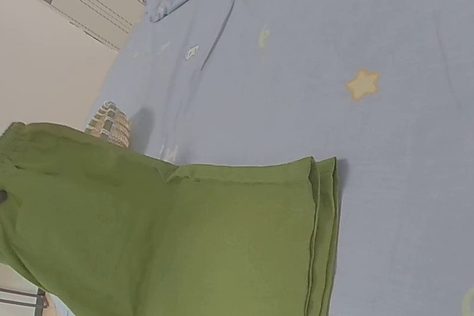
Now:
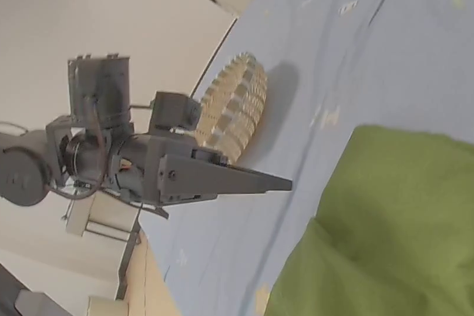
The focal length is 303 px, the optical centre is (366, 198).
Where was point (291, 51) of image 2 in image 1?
[150, 95]
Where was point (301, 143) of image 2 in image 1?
hidden
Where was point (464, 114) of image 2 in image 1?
[250, 139]
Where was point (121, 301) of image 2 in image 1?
out of view
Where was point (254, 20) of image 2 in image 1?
[125, 63]
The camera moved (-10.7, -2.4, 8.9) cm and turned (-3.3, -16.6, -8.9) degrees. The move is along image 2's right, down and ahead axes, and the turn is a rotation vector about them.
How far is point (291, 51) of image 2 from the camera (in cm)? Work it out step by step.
Match in image 1: (150, 95)
Lens distortion: too large to triangulate
Estimated depth ≈ 55.9 cm
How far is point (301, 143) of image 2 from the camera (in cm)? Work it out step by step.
Match in image 1: hidden, so can't triangulate
Estimated depth ≈ 40.6 cm
